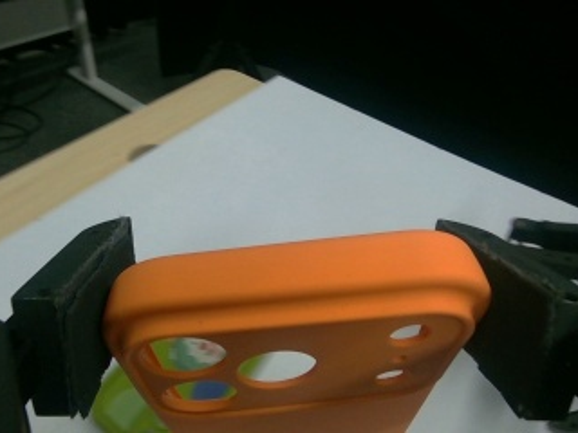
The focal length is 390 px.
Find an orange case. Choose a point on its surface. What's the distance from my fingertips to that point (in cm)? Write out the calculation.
Where the fingertips would meet: at (280, 242), depth ~ 11.4 cm
Orange case: at (320, 298), depth ~ 6.9 cm
Forward = object depth - fingertip depth = 6.9 - 11.4 = -4.5 cm
Right of the fingertips ~ 0.3 cm
Down from the fingertips ~ 0.7 cm
Straight-line distance = sqrt(forward**2 + right**2 + down**2) = sqrt((-4.5)**2 + 0.3**2 + 0.7**2) = 4.6 cm
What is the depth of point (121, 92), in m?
1.735
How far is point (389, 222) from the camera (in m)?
0.400
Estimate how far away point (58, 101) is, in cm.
167.7
